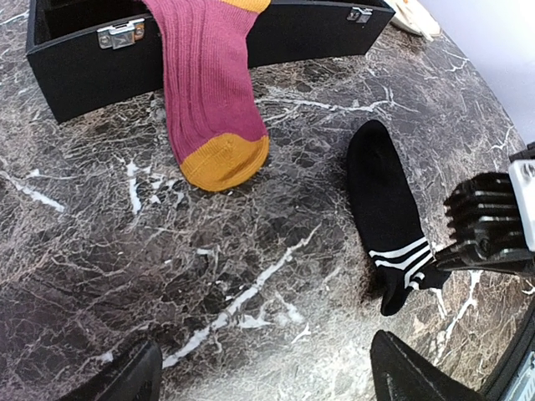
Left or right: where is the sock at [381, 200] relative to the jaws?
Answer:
Right
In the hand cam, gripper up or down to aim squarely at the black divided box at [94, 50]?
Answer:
Up
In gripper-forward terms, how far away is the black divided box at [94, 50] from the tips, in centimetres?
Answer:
About 11 cm
